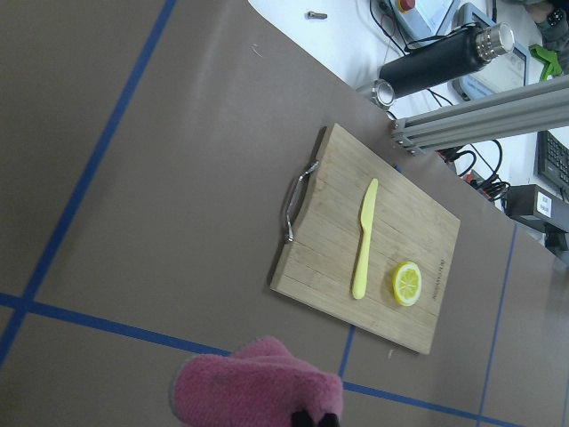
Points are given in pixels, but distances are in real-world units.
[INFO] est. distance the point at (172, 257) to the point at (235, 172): 12.3cm.
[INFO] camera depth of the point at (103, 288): 39.7cm.
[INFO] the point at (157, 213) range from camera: 43.1cm.
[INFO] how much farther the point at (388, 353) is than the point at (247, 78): 12.9cm.
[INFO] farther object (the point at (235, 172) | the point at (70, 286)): The point at (235, 172).
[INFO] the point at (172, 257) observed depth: 43.8cm.
